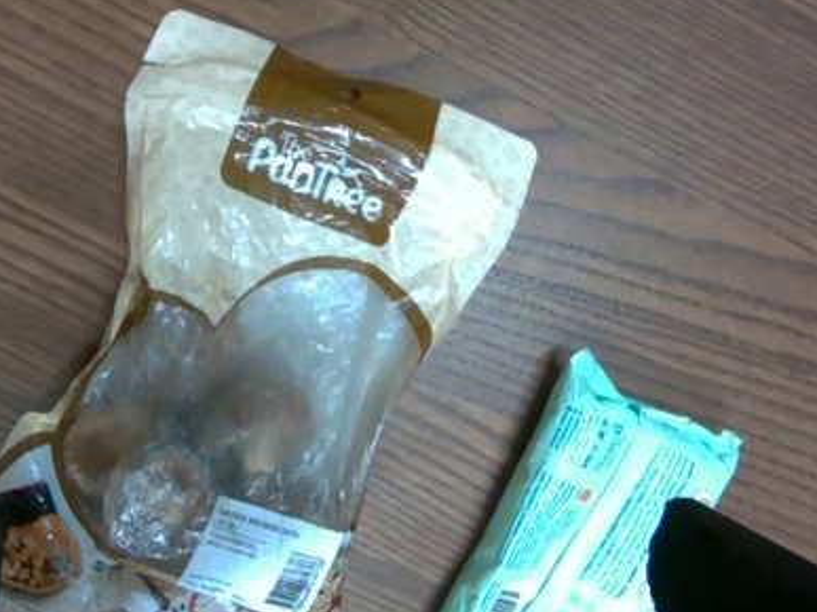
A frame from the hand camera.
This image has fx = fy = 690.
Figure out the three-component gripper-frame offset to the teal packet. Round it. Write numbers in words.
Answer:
right: nine centimetres, then down: fifteen centimetres, then forward: eleven centimetres
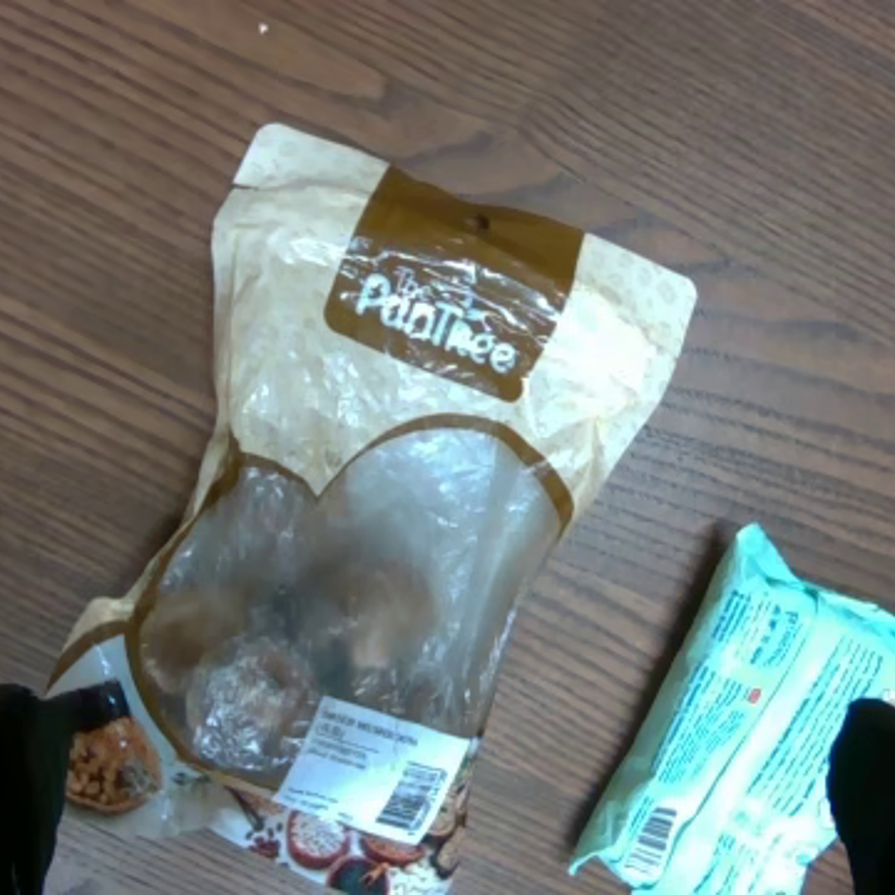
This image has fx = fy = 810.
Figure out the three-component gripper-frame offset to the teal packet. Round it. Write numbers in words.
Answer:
right: nine centimetres, then down: fifteen centimetres, then forward: eleven centimetres
